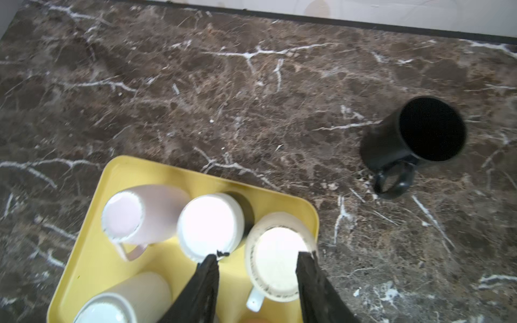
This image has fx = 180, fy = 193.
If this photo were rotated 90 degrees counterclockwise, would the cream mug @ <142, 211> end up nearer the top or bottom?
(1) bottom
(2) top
(1)
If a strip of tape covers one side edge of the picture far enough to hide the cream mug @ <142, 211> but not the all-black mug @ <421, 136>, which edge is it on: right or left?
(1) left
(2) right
(1)
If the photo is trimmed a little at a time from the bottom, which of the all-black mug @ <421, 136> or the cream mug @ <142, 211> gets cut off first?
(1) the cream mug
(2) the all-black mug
(1)
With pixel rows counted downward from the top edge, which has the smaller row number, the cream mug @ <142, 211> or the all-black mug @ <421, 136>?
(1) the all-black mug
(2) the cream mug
(1)
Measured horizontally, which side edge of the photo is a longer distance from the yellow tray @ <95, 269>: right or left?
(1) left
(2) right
(2)
